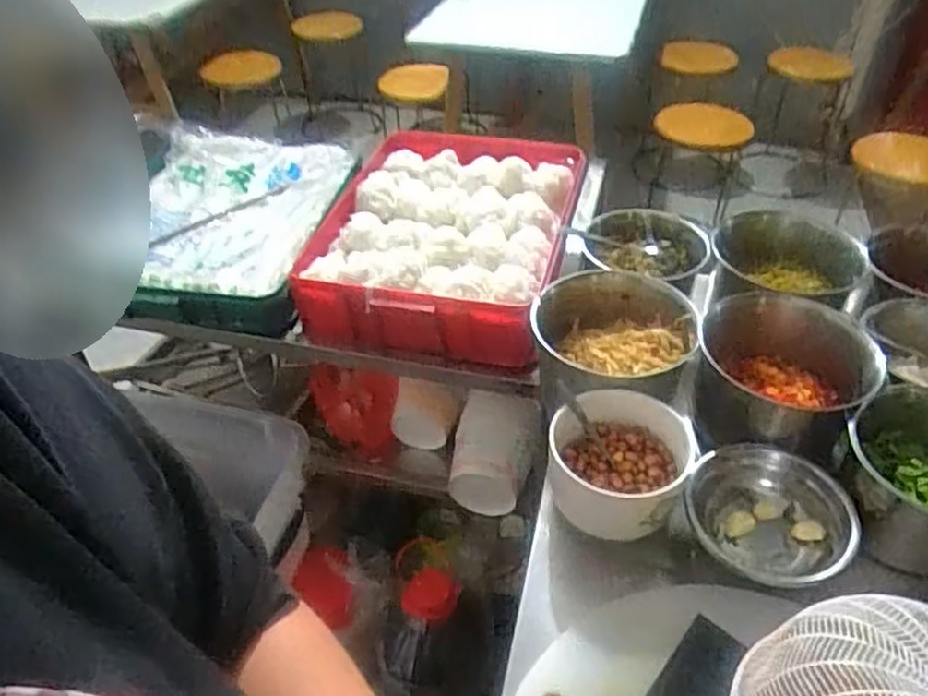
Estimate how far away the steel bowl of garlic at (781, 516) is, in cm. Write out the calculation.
Endpoints: (684, 516), (859, 517)
True span ≈ 16.9 cm
Span in the image = √((859 − 684)² + (517 − 516)²) = 175 px
Focal length ≈ 730 px
Distance from the camera = focal length × true span ÷ span in the image = 730 × 16.9 ÷ 175 = 70.5 cm
